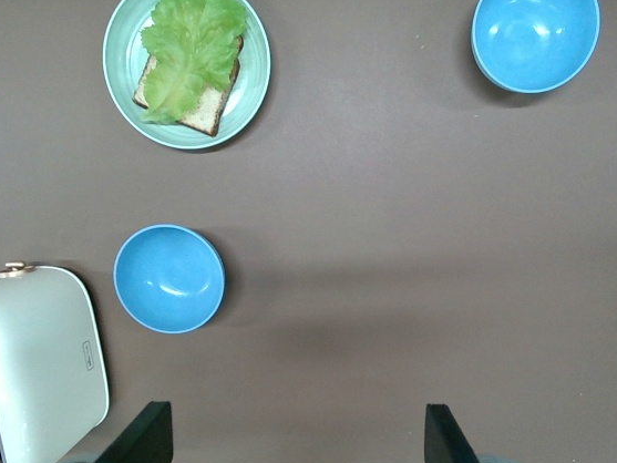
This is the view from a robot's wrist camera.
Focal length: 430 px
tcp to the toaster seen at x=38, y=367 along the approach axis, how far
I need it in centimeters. 28.5 cm
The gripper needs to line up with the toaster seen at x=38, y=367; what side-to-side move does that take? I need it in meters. left by 0.301 m
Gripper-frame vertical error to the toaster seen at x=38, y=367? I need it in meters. down by 0.088 m
